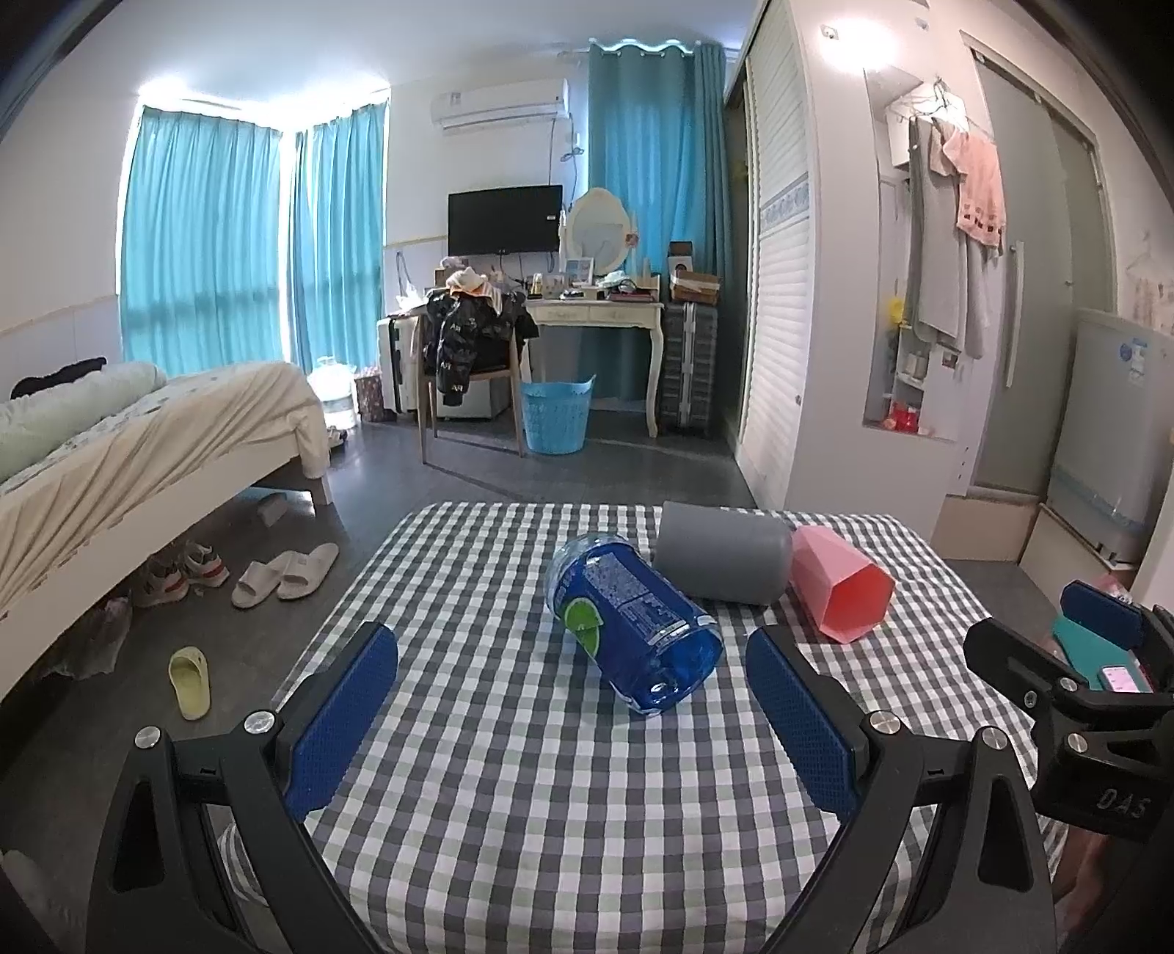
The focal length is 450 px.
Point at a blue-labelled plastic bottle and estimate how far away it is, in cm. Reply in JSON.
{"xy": [654, 643], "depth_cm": 21.4}
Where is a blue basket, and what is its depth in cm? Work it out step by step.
Pixel: (556, 409)
Opposite edges: (523, 420), (588, 414)
Apparent span = √((588 - 523)² + (420 - 414)²) = 65 px
Physical span ≈ 29.7 cm
Distance = focal length · physical span / apparent span = 450 · 29.7 / 65 = 205.6 cm
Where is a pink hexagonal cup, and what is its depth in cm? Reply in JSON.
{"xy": [845, 594], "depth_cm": 26.6}
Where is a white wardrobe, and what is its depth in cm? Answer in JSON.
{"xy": [780, 240], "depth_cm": 127.4}
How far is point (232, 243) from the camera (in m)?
2.110
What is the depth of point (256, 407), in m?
1.173
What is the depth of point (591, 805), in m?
0.187
